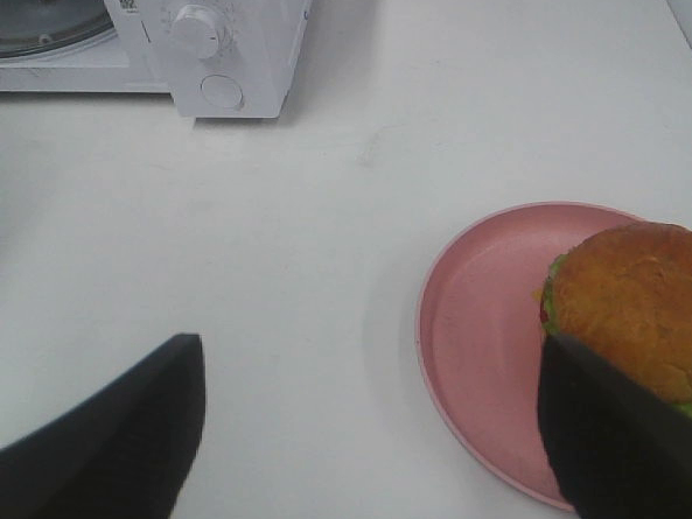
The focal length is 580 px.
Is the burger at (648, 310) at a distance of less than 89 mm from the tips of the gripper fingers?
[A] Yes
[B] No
[B]

